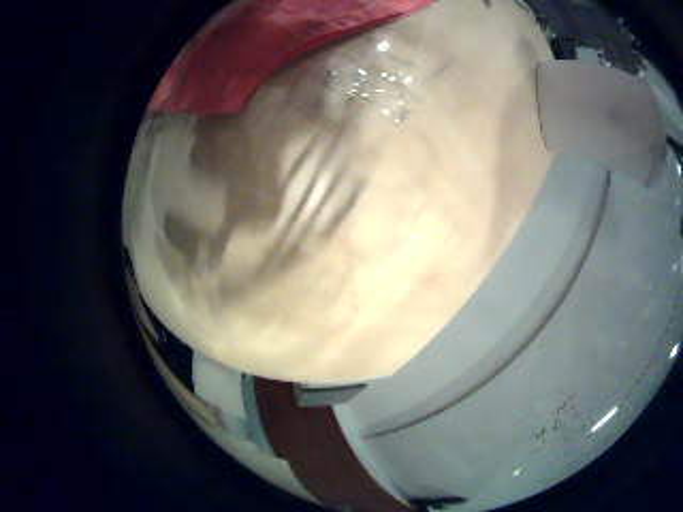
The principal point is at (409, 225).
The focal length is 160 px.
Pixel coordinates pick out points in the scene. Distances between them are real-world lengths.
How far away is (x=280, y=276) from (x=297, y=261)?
0.75 inches

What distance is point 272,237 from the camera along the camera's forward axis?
0.264 ft

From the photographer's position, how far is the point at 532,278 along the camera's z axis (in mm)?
520

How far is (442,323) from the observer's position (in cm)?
25.0

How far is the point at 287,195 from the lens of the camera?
3.04 inches

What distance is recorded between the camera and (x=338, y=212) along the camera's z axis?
0.319 feet

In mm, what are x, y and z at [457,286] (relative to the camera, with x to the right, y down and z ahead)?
(69, 88, 215)

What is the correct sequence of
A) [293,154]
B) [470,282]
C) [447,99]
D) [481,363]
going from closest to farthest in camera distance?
[293,154]
[447,99]
[470,282]
[481,363]

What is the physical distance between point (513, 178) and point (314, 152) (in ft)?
0.71

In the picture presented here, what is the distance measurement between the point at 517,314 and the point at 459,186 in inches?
25.62

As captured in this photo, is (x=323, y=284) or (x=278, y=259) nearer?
(x=278, y=259)

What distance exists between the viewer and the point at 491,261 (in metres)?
0.24

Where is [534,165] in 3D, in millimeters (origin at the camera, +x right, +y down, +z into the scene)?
(197, -95, 202)

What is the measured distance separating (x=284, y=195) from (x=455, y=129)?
0.13 m

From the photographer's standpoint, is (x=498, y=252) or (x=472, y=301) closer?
(x=498, y=252)

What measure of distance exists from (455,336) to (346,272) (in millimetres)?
733

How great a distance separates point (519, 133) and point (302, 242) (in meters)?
0.25

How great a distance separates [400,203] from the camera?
0.383 feet

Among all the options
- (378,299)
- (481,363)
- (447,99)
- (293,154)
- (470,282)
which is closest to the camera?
(293,154)

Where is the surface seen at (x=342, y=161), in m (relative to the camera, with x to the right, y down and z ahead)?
(-0.040, -0.038, 0.086)

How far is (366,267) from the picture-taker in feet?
0.41

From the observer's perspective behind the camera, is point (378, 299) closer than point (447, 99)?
No

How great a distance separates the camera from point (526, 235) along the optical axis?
59.7 cm
